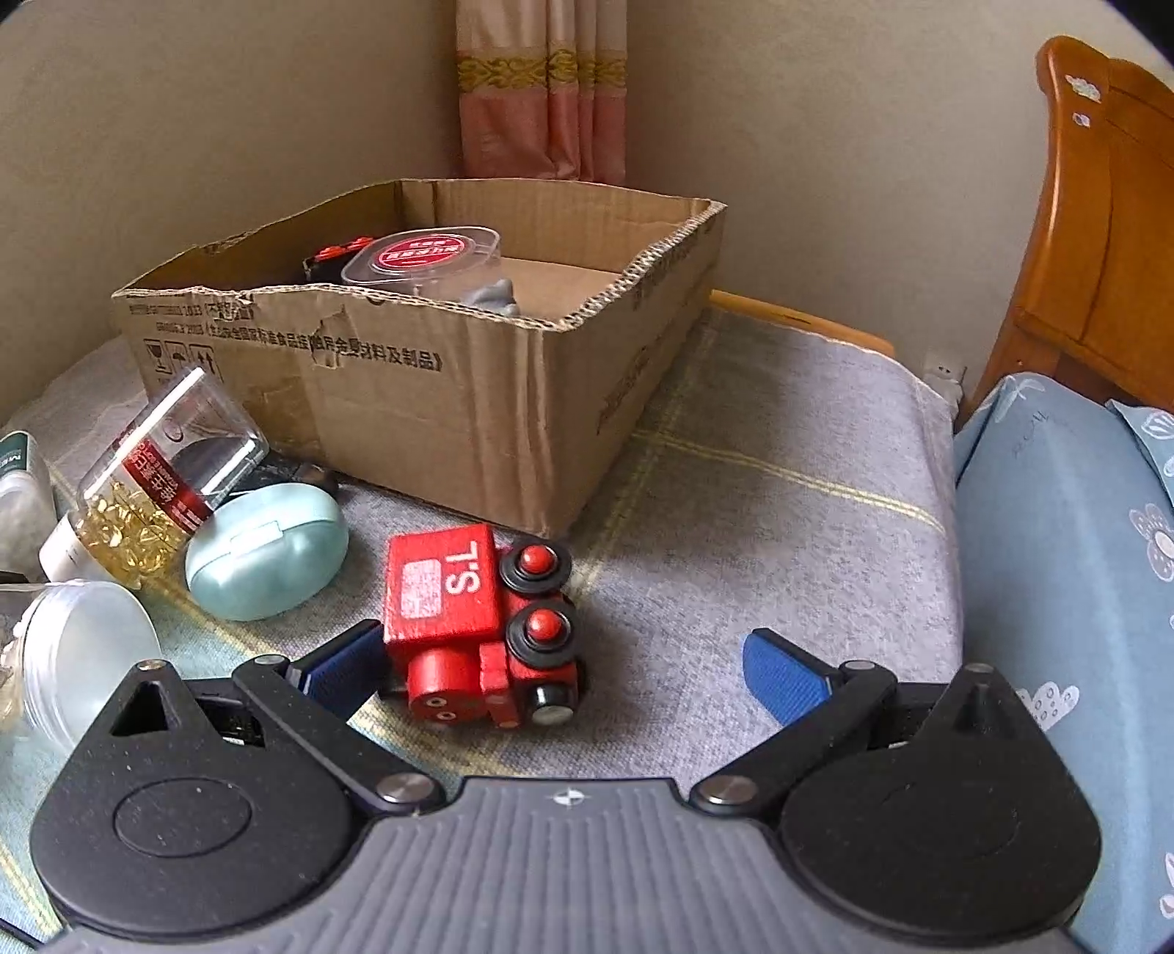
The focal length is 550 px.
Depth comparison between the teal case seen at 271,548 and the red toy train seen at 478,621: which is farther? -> the teal case
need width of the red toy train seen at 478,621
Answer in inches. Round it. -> about 2 in
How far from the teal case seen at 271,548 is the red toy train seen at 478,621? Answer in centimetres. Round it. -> about 7 cm
